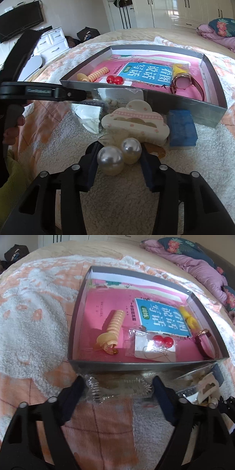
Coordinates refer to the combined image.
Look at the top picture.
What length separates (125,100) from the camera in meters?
0.141

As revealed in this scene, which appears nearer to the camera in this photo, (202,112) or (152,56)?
(202,112)

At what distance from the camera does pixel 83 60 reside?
36.4 centimetres

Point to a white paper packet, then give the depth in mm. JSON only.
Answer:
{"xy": [88, 115], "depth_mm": 138}

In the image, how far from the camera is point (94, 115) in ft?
0.442

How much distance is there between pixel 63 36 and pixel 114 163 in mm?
1880

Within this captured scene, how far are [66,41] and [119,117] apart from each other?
71.92 inches

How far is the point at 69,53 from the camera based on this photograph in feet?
1.839

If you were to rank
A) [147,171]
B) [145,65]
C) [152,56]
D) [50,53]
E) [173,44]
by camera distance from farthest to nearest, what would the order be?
[50,53] > [173,44] > [152,56] > [145,65] > [147,171]

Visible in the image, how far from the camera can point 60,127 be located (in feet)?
0.538

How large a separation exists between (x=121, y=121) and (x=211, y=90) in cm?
17.5

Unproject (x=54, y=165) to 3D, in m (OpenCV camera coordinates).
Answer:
(-0.082, 0.063, 0.117)

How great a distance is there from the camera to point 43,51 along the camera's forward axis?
1023mm

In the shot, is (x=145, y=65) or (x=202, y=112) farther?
(x=145, y=65)

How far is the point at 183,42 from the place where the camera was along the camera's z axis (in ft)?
1.455

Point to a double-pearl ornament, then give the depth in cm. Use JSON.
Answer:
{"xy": [118, 155], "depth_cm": 8.8}

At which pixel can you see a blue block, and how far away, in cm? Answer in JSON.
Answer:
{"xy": [181, 130], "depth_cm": 10.0}

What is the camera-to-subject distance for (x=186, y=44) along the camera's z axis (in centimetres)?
39.5

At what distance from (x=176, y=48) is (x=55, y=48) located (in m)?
1.606

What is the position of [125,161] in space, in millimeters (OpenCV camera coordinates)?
(8, 41, 98)
